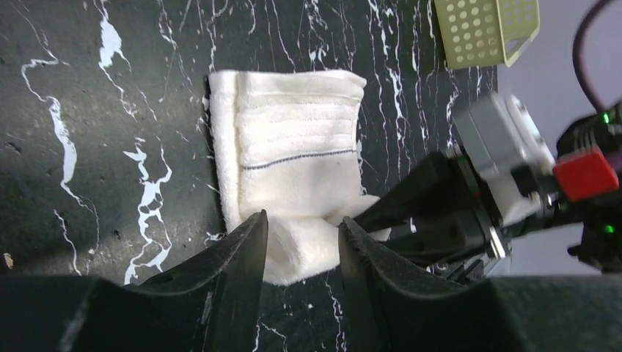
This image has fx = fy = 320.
Query: How far ahead of the fingertips, in the direction they point, is the towel @ (284, 115)? Use m. Leave out the unit.
Result: 0.130
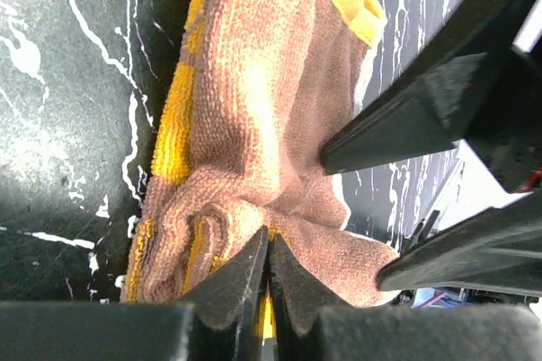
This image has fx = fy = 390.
Query: How far ahead of the fingertips, in the direction they point, is the towel @ (283, 30)? Use m. Leave out the unit.
Result: 0.041
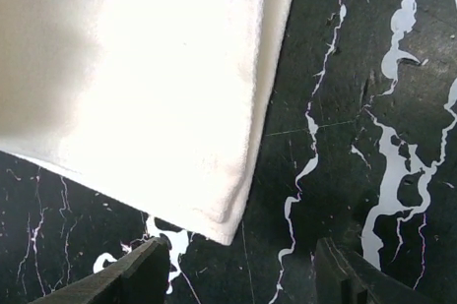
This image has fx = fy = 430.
Query: How far ahead of the fingertips, in the direction they point, is the towel @ (123, 54)? Use m. Leave out the unit.
Result: 0.098
